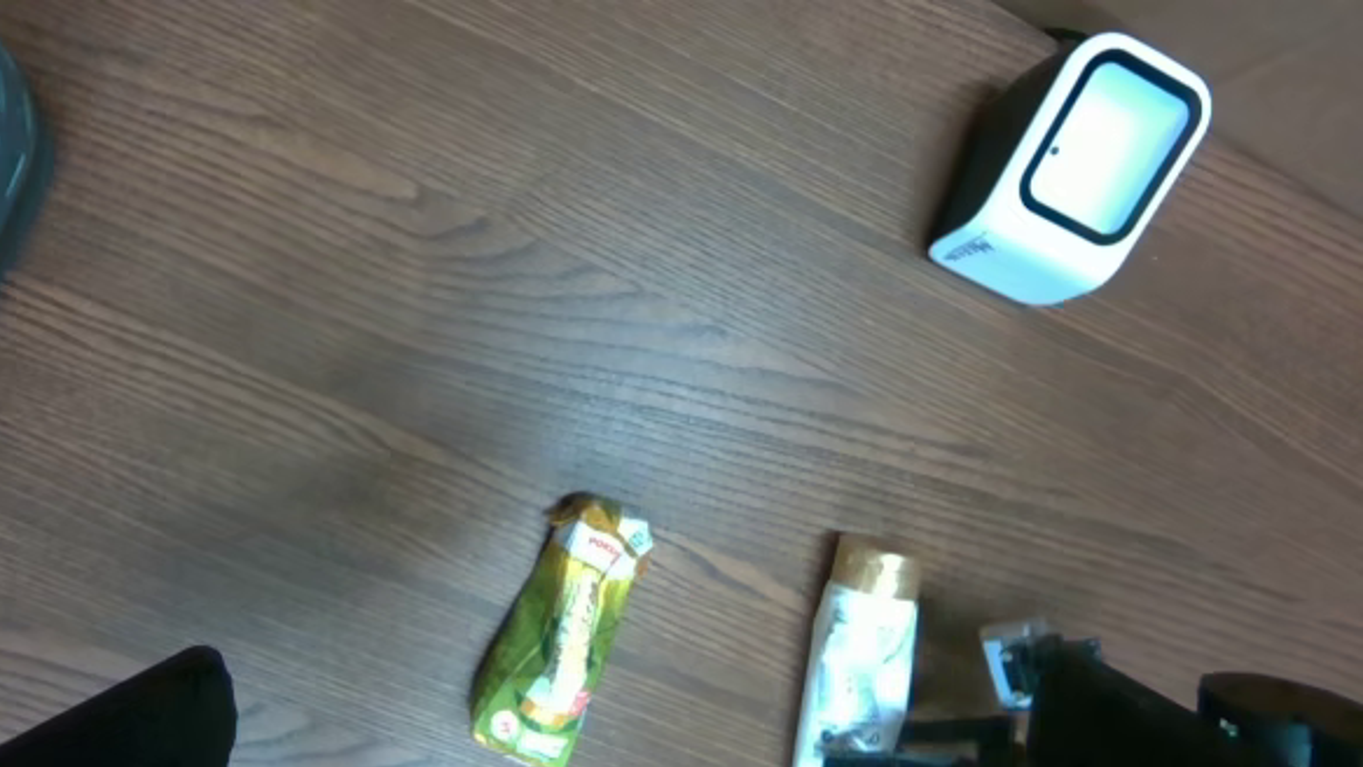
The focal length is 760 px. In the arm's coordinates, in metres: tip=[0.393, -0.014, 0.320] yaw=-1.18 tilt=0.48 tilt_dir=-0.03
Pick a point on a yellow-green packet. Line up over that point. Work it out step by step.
Yellow-green packet: at (550, 651)
Where the gripper would land: (491, 474)
Offset right in the picture ≈ 0.027 m
Offset up in the picture ≈ -0.085 m
Picture right, in the arm's axes = (cos(yaw), sin(yaw)) = (cos(-1.18), sin(-1.18)) = (0.381, -0.925)
Picture up, in the arm's axes = (-sin(yaw), cos(yaw)) = (0.925, 0.381)
Move = offset right × picture right + offset up × picture up = 0.027 × (0.381, -0.925) + (-0.085) × (0.925, 0.381) = (-0.068, -0.057) m
Target = tip + move = (0.393, -0.014) + (-0.068, -0.057) = (0.325, -0.071) m
Length of the move = √((-0.068)² + (-0.057)²) = 0.089 m
Lined up to begin with (within 0.02 m)? 0.089 ≥ 0.02, so no
